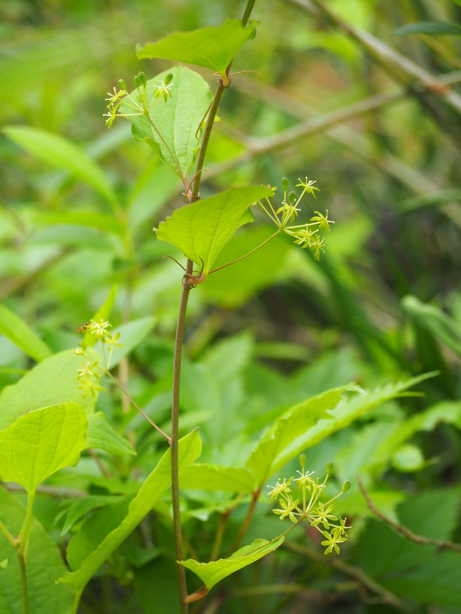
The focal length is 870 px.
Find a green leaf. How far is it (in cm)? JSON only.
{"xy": [329, 423], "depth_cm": 33.3}
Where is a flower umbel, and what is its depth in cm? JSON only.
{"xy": [311, 506], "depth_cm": 27.0}
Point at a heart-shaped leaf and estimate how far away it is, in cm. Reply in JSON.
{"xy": [202, 46], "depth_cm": 25.4}
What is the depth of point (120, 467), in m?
0.361
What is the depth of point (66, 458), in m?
0.282
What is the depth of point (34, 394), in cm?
30.5
